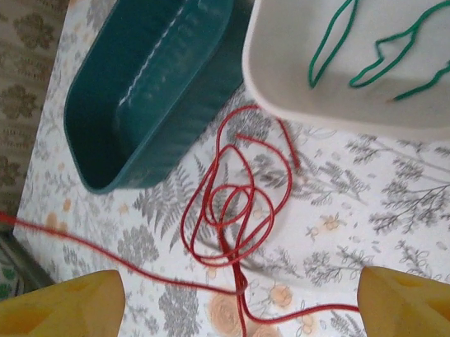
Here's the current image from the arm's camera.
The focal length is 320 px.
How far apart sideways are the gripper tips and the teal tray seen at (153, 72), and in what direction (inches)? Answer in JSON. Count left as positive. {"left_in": 3.9}
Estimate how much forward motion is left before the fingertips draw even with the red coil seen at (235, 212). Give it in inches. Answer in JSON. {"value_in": 6.7}
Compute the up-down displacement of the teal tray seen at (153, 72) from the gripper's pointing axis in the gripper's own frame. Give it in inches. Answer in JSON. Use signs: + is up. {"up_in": 0.3}
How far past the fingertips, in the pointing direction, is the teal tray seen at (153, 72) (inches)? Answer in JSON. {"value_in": 12.7}
